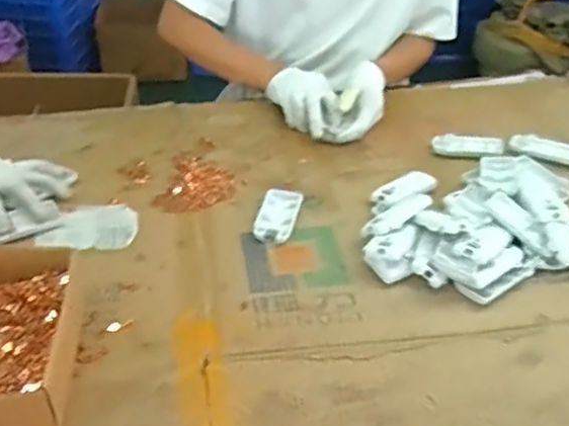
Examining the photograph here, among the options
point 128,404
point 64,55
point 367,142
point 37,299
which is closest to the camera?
point 128,404

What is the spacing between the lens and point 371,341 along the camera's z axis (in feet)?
2.104

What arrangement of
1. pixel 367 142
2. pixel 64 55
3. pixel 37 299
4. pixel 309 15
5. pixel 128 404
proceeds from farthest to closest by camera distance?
pixel 64 55
pixel 309 15
pixel 367 142
pixel 37 299
pixel 128 404

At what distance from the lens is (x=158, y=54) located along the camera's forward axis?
7.555ft

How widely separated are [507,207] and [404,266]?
152mm

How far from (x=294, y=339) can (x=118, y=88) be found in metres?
0.777

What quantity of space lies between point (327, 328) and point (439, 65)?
6.222 ft

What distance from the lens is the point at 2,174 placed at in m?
0.769

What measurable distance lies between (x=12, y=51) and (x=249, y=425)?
69.82 inches

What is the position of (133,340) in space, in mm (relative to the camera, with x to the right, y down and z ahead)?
(-150, 126, 623)

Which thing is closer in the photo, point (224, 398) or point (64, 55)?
point (224, 398)

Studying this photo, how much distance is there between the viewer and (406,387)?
23.73 inches

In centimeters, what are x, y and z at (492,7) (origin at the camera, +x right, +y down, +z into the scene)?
(74.8, -73.9, 228.4)

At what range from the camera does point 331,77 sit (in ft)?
3.502

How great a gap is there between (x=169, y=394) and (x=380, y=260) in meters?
0.262

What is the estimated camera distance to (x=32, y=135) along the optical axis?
2.967 feet

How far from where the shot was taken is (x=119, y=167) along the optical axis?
859 millimetres

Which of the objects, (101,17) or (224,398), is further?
(101,17)

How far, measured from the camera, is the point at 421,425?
572 millimetres

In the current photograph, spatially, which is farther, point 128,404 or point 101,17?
point 101,17

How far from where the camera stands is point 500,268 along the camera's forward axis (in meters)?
0.690

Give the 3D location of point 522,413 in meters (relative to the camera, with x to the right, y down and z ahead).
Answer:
(0.221, 0.186, 0.588)

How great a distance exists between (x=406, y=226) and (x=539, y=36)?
1.825 metres
